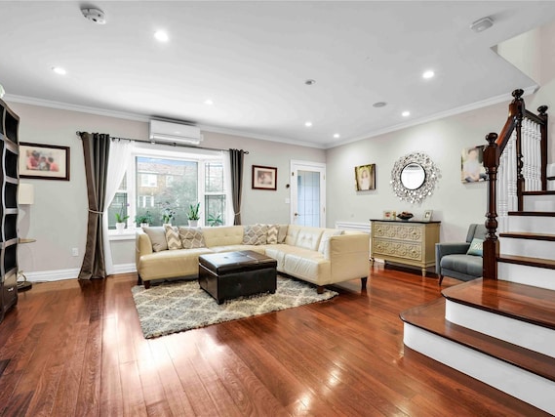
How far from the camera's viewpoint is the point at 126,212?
4905 millimetres

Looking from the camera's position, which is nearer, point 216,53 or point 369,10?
point 369,10

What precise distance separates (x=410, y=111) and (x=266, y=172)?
300 cm

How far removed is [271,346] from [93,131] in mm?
4376

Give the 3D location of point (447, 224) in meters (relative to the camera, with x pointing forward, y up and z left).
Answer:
(4.41, -0.25, -2.78)

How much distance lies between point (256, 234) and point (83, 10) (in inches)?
144

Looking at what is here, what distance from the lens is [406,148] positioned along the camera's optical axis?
500 centimetres

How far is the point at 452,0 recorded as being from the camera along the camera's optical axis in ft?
6.56

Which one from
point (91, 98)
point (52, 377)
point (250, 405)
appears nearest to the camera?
point (250, 405)

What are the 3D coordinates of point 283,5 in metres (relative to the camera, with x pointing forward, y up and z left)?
(2.08, 1.53, -0.05)

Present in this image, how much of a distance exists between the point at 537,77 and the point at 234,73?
3.66 m

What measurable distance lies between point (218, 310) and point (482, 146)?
4.26 meters

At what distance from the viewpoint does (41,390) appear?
1.71 meters

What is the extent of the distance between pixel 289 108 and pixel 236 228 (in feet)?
7.47

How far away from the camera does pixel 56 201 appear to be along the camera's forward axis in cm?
427

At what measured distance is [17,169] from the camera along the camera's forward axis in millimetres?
3238

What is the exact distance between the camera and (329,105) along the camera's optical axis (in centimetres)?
422

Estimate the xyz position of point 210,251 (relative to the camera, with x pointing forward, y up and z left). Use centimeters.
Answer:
(429, -66, 103)

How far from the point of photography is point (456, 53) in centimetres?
269

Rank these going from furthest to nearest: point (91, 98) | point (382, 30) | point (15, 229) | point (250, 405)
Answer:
point (91, 98), point (15, 229), point (382, 30), point (250, 405)

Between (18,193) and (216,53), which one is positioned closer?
(216,53)

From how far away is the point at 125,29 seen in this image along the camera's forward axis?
7.94 ft

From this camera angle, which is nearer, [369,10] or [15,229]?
[369,10]
